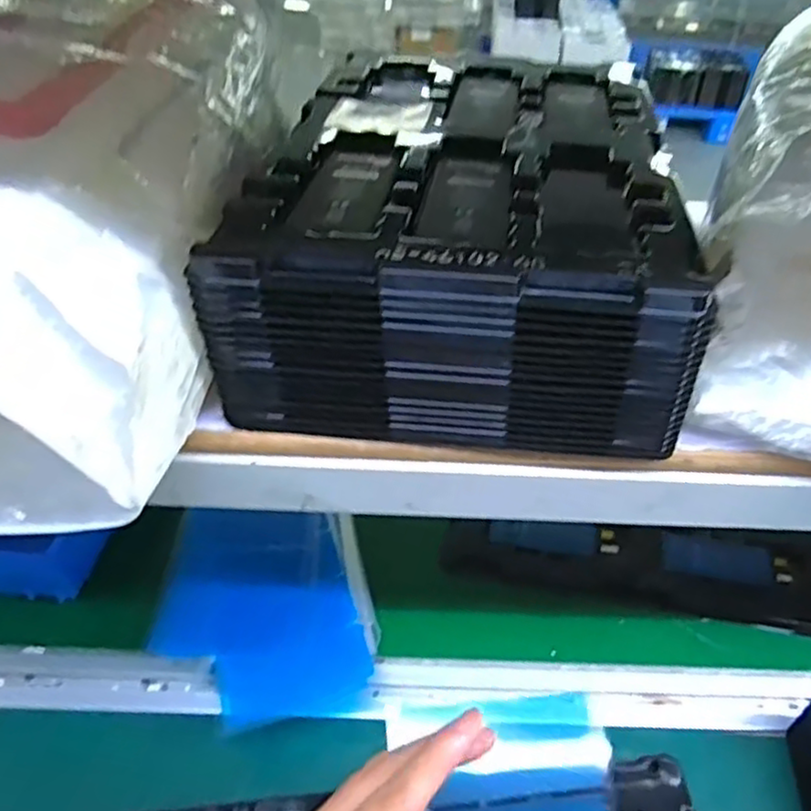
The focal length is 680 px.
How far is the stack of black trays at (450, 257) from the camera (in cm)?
43.1
